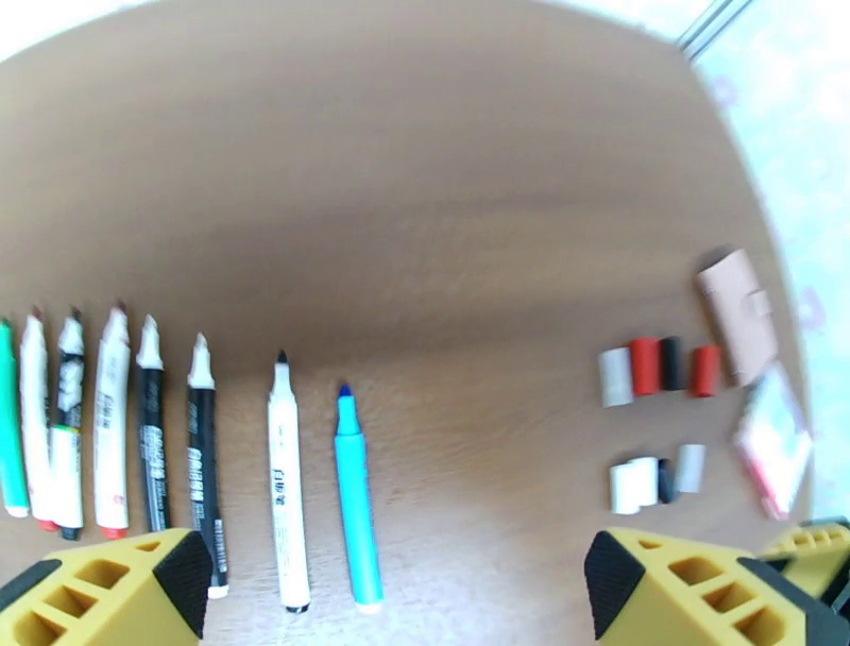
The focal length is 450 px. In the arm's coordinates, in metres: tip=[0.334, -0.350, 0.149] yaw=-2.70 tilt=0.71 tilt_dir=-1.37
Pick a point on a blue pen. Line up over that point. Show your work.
Blue pen: pixel (352, 472)
Where the gripper would land: (354, 485)
Offset right in the image: about -0.001 m
Offset up in the image: about 0.006 m
Image right, in the arm's axes = (cos(yaw), sin(yaw)) = (cos(-2.70), sin(-2.70)) = (-0.904, -0.427)
Image up, in the arm's axes = (-sin(yaw), cos(yaw)) = (0.427, -0.904)
Move = offset right * image right + offset up * image up = -0.001 * (-0.904, -0.427) + 0.006 * (0.427, -0.904) = (0.003, -0.005) m
Goal = tip + move = (0.334, -0.350) + (0.003, -0.005) = (0.337, -0.355) m
Length of the move = sqrt(0.003^2 + (-0.005)^2) = 0.006 m
Lined up before moving (within 0.02 m)? 0.006 < 0.02, so yes
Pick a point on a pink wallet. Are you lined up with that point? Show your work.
Pink wallet: pixel (736, 296)
Where the gripper would land: (354, 485)
Offset right in the image: about 0.319 m
Offset up in the image: about 0.125 m
Image right, in the arm's axes = (cos(yaw), sin(yaw)) = (cos(-2.70), sin(-2.70)) = (-0.904, -0.427)
Image up, in the arm's axes = (-sin(yaw), cos(yaw)) = (0.427, -0.904)
Move = offset right * image right + offset up * image up = 0.319 * (-0.904, -0.427) + 0.125 * (0.427, -0.904) = (-0.235, -0.249) m
Goal = tip + move = (0.334, -0.350) + (-0.235, -0.249) = (0.099, -0.599) m
Length of the move = sqrt((-0.235)^2 + (-0.249)^2) = 0.342 m
Lined up (within 0.02 m)? 0.342 >= 0.02, so no
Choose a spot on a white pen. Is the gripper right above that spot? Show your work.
White pen: pixel (287, 512)
Where the gripper would land: (354, 485)
Offset right in the image: about -0.035 m
Offset up in the image: about -0.015 m
Image right, in the arm's axes = (cos(yaw), sin(yaw)) = (cos(-2.70), sin(-2.70)) = (-0.904, -0.427)
Image up, in the arm's axes = (-sin(yaw), cos(yaw)) = (0.427, -0.904)
Move = offset right * image right + offset up * image up = -0.035 * (-0.904, -0.427) + (-0.015) * (0.427, -0.904) = (0.025, 0.029) m
Goal = tip + move = (0.334, -0.350) + (0.025, 0.029) = (0.359, -0.321) m
Length of the move = sqrt(0.025^2 + 0.029^2) = 0.038 m
Lined up (within 0.02 m)? 0.038 >= 0.02, so no
